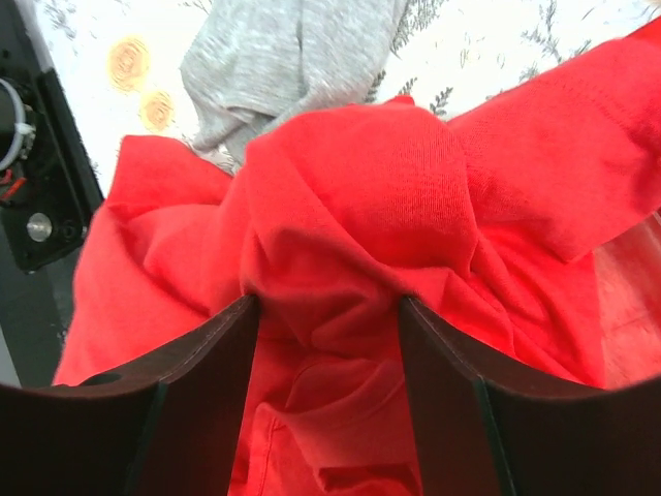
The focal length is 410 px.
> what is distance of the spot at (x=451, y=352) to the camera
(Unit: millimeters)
Approx. 89mm
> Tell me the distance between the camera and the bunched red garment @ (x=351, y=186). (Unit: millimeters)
Approx. 134mm
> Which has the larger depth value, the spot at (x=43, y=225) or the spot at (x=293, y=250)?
The spot at (x=43, y=225)
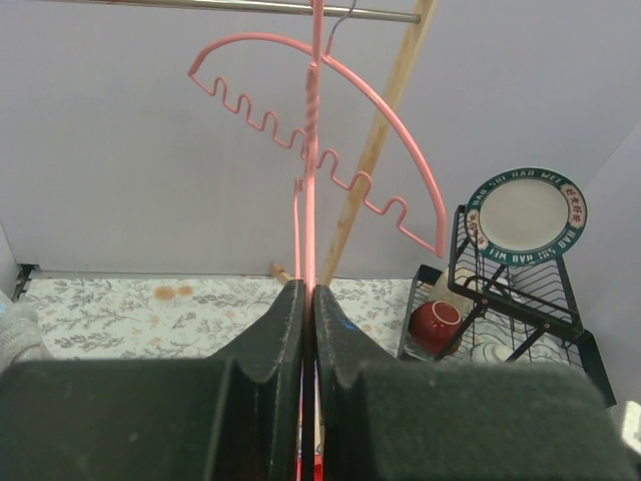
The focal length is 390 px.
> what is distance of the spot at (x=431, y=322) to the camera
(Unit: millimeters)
Approx. 771mm
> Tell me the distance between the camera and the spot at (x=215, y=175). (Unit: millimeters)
Approx. 717mm
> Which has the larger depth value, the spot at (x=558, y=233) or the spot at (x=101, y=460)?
The spot at (x=558, y=233)
